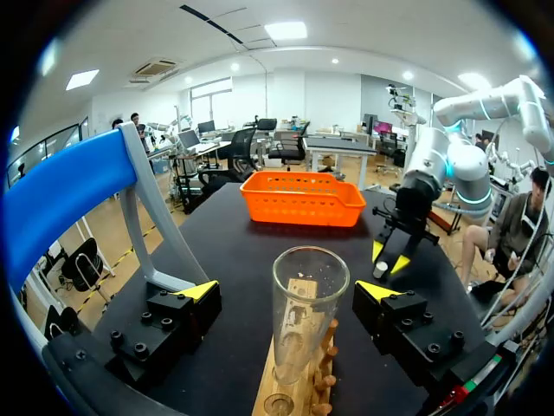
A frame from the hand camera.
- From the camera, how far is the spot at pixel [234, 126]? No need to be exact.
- It's 486 centimeters away.
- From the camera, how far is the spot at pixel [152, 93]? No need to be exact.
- It's 321 centimeters away.
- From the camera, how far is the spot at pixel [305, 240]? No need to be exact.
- It's 39 centimeters away.
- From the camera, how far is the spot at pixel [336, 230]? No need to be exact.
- It's 42 centimeters away.
